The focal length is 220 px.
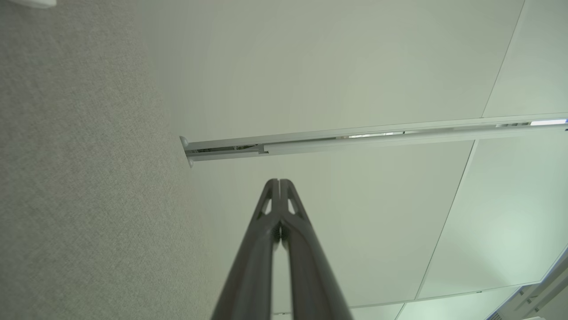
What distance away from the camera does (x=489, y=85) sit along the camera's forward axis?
67.6 cm

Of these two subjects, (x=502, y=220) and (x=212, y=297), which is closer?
(x=212, y=297)

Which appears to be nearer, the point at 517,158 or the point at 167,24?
the point at 167,24

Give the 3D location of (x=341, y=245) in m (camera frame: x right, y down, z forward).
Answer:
(0.262, 0.347, 0.999)

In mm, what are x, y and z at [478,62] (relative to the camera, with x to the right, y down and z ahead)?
(592, -331, 638)

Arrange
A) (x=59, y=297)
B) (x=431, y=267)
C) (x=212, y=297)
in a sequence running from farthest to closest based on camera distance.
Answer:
(x=431, y=267) > (x=212, y=297) > (x=59, y=297)

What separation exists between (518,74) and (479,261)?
3.166 ft

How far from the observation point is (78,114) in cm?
17.2

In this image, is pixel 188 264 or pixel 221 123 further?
pixel 221 123

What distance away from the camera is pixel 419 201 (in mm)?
894

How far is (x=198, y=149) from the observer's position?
2.436ft

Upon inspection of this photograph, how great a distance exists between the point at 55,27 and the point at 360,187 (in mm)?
859

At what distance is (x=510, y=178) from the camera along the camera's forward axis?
0.856 metres

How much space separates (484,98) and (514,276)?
1.248m

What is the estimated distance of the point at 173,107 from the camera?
0.655 metres

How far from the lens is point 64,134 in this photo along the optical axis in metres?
0.157

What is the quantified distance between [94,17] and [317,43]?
523mm

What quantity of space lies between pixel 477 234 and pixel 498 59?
797 millimetres

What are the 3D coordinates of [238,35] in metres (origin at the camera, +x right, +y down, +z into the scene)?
(-0.124, -0.360, 0.574)

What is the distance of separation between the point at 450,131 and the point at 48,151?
0.959 metres

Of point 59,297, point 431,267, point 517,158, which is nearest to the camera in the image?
point 59,297

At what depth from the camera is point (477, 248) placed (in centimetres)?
106.7

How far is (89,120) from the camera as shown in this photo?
0.183 meters
